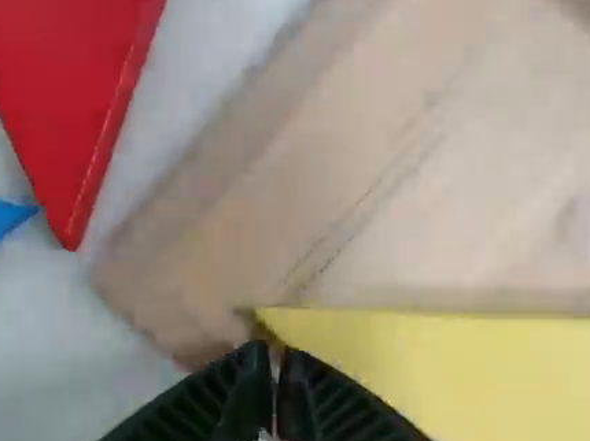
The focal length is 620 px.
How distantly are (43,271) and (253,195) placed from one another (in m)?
0.049

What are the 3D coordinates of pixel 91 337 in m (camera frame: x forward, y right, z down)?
(0.136, -0.045, 0.026)

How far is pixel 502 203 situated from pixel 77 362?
100 millimetres

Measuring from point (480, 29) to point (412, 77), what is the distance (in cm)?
1.8

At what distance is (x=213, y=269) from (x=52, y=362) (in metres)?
0.041

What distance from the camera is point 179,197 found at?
0.430 feet

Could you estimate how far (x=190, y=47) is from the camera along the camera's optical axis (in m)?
0.137

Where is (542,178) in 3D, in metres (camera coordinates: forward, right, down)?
(0.135, 0.054, -0.009)

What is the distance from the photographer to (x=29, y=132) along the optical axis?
12.9cm

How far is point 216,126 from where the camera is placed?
0.130 m

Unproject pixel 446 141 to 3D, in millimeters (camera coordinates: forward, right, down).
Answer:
(135, 33, -17)

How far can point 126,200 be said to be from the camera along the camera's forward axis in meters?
0.136

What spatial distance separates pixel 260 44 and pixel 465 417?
0.093 m

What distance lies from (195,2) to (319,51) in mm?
29

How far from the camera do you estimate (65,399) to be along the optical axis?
136mm

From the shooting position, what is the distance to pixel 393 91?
0.443 feet

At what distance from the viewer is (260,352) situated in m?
0.117

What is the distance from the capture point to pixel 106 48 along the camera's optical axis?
0.130m
